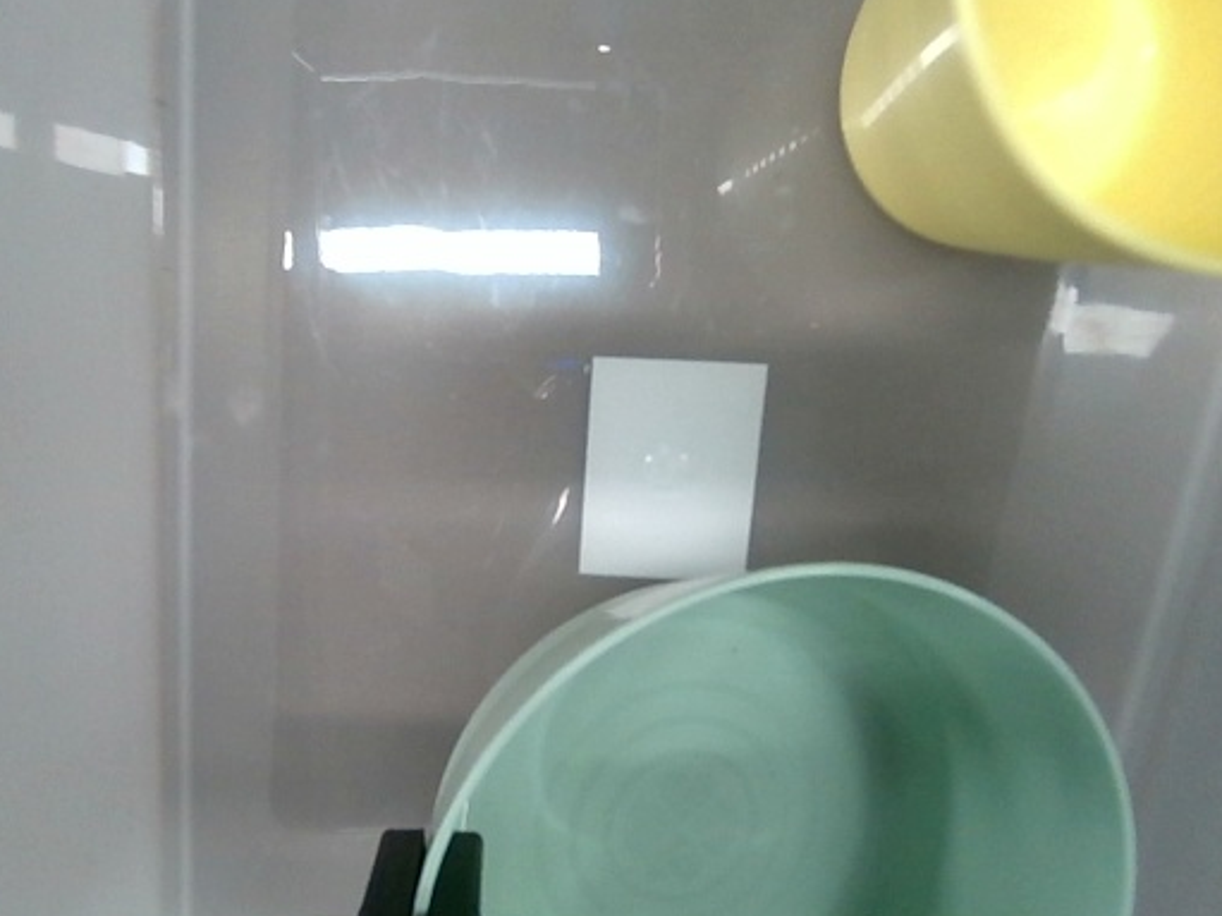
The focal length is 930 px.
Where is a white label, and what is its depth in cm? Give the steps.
Position in the image: (673, 467)
Opposite edges: (584, 464), (755, 475)
Size in the image = sqrt((755 - 584)^2 + (475 - 464)^2) = 171 px
Real size ≈ 3.5 cm
Depth = focal length * real size / size in the image = 930 * 3.5 / 171 = 19.0 cm
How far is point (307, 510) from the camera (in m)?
0.201
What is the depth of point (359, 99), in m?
0.181
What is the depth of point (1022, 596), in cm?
19.1
